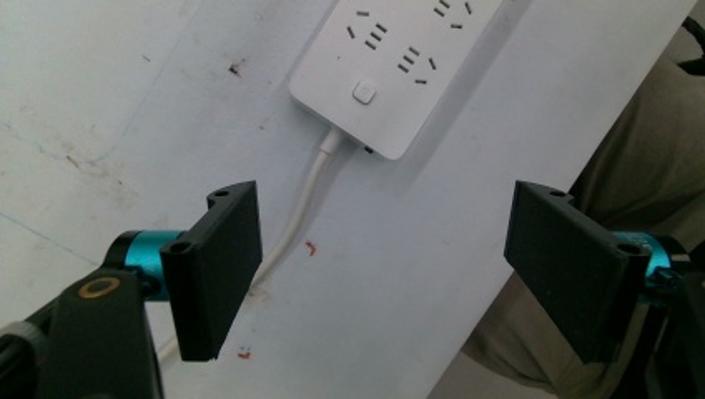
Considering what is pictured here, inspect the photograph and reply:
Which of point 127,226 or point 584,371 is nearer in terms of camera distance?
point 127,226

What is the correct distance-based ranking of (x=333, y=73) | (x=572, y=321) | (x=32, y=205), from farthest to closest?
1. (x=32, y=205)
2. (x=333, y=73)
3. (x=572, y=321)

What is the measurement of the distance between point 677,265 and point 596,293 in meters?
0.02

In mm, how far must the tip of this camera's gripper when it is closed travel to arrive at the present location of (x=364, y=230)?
156

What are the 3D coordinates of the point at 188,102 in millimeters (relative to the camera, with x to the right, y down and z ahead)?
(-112, -67, 247)

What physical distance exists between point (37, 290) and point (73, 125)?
4.69 inches

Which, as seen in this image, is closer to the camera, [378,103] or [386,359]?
[378,103]

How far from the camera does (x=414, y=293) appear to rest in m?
0.28

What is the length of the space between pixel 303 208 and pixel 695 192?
45.8 cm

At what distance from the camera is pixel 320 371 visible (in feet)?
0.91

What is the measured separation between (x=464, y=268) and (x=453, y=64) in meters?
0.15

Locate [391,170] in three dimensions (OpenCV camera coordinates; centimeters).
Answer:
(2.8, -2.1, 26.5)

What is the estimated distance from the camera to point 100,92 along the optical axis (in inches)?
9.48

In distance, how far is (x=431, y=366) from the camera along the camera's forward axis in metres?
0.29

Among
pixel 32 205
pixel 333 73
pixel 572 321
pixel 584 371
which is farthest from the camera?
pixel 584 371

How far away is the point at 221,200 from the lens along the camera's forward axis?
9.6 centimetres

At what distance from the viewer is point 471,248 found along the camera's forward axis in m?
0.28

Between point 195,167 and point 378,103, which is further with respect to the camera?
point 195,167

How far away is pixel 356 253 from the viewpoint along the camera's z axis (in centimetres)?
27.0

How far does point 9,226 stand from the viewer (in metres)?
0.24

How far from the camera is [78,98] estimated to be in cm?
24.0

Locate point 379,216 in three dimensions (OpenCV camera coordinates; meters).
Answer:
(0.020, 0.013, 0.268)

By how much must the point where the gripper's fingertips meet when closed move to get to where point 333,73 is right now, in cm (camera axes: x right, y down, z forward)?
(-2.2, -8.6, 11.1)

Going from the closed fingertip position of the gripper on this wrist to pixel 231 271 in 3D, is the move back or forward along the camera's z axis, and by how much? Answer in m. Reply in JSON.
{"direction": "back", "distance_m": 0.025}

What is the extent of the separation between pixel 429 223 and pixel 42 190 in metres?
0.27

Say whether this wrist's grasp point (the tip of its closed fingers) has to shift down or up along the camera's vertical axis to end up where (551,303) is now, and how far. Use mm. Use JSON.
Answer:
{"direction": "down", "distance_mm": 19}

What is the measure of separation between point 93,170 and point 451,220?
0.842 ft
